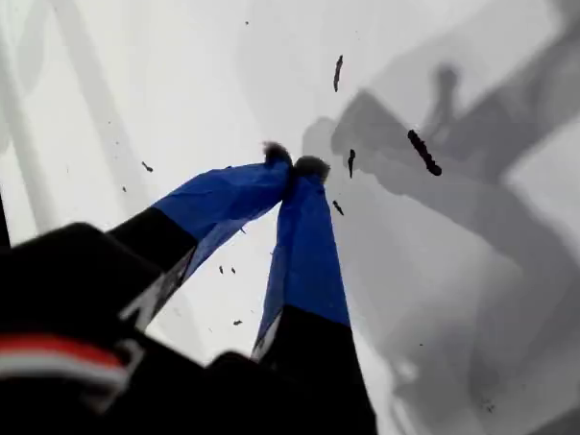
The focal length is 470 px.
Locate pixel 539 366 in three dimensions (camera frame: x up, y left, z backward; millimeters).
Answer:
(-48, -80, -153)

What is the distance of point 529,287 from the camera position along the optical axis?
14.9cm

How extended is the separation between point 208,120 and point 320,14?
0.284 feet

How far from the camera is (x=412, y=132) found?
163mm

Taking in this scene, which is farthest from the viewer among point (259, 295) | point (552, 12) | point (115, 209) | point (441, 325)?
point (115, 209)

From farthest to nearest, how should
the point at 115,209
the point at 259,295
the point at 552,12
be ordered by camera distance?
the point at 115,209
the point at 259,295
the point at 552,12

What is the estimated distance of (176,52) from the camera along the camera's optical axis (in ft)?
0.807

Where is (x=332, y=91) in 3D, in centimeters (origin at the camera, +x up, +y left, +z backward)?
(4.9, -1.6, -18.2)

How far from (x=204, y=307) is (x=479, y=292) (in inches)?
6.86

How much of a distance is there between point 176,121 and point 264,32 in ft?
0.279

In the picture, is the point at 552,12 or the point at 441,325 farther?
the point at 441,325

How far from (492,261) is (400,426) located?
8.8 centimetres

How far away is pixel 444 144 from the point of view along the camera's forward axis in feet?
0.512

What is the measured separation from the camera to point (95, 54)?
1.005ft

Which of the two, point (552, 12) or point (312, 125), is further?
point (312, 125)

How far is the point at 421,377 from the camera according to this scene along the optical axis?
187 mm

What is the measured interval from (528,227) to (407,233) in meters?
0.042

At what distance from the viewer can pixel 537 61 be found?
13.1 centimetres

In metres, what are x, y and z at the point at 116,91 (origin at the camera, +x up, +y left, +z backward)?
(0.080, 0.110, -0.298)

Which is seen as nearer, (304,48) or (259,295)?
(304,48)

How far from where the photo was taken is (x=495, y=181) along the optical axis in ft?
0.483

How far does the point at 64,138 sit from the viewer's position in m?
0.373

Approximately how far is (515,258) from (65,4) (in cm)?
32.1
